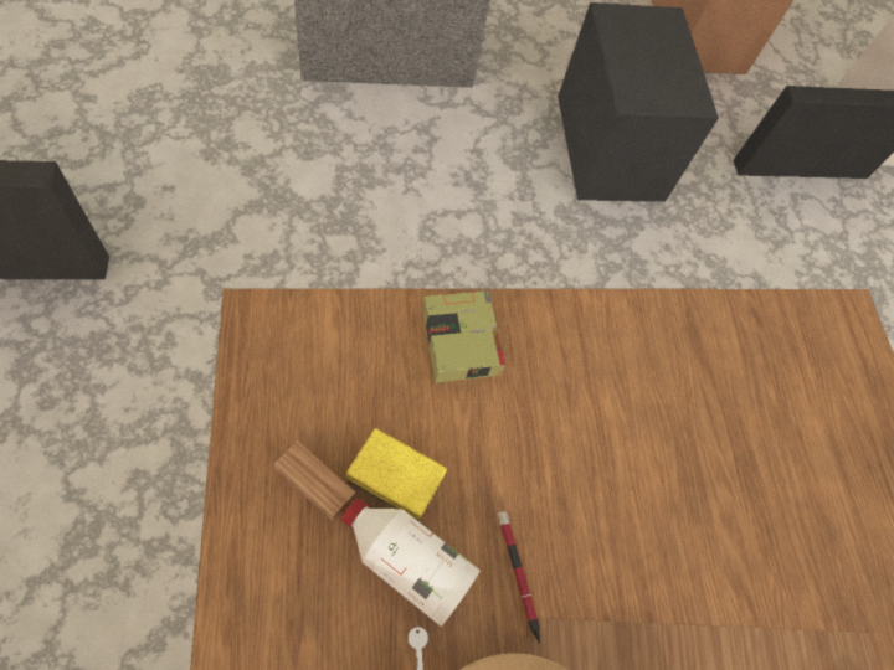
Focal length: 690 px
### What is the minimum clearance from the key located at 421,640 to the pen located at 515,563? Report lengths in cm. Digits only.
10.9

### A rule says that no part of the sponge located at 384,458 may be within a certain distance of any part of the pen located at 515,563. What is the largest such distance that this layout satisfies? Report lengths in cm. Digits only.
7.5

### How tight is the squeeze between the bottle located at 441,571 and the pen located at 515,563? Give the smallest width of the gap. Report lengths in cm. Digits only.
4.8

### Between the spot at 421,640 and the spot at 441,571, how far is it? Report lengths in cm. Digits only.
9.0

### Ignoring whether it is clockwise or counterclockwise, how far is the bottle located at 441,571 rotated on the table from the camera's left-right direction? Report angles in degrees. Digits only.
36

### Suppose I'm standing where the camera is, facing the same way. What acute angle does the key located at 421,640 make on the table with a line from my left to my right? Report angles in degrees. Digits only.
86

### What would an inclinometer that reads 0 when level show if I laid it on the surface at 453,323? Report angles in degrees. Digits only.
0

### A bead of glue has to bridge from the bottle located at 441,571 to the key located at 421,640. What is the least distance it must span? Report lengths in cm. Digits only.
1.9

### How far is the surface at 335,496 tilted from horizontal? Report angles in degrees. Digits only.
0

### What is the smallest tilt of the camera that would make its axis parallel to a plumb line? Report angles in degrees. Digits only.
28

